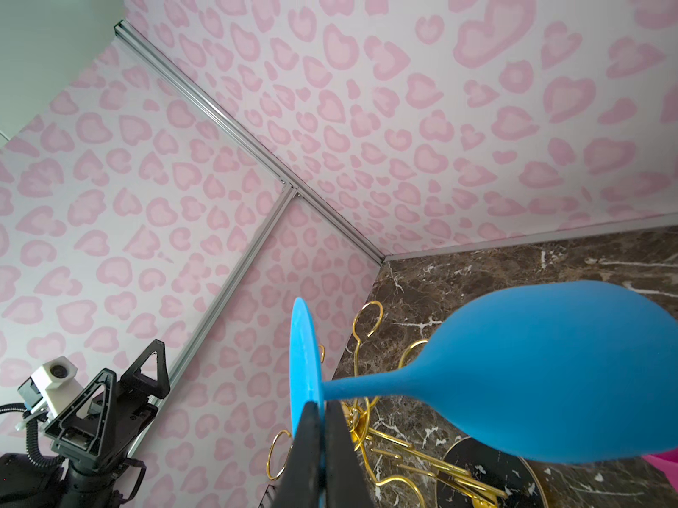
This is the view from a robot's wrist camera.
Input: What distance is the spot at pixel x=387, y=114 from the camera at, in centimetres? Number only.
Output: 56.7
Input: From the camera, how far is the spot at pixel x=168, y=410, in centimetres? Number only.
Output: 67.7
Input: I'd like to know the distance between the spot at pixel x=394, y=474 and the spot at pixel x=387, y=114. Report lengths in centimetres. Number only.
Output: 64.7
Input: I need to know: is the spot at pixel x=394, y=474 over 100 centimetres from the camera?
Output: No
